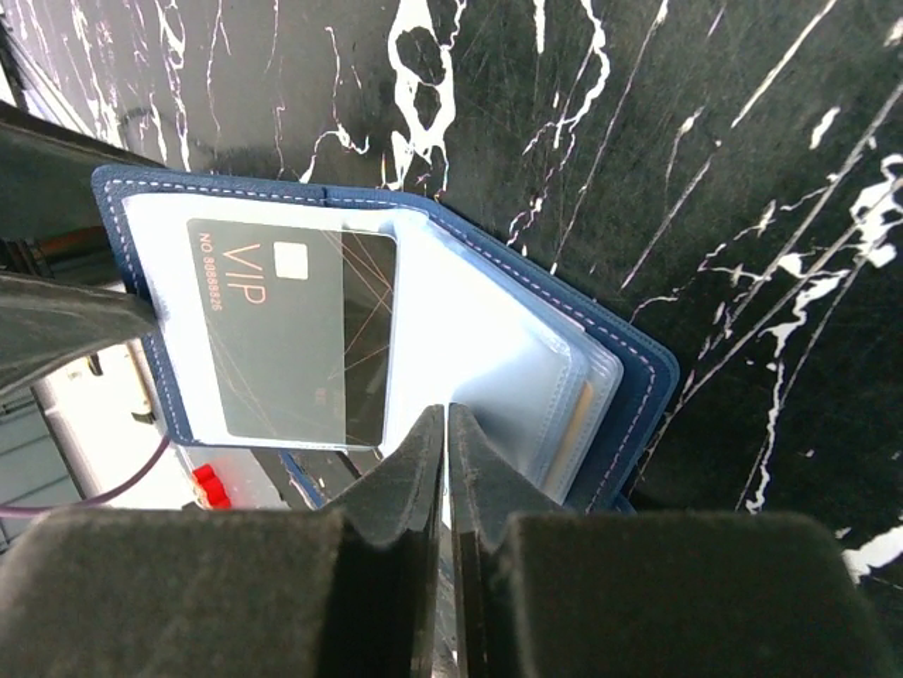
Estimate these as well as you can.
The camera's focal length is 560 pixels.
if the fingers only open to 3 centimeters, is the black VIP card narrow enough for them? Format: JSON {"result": false}
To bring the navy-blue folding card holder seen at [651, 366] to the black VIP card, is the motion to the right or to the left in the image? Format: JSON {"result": "left"}
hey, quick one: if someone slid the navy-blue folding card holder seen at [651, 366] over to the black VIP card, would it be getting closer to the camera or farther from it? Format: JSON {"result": "farther"}
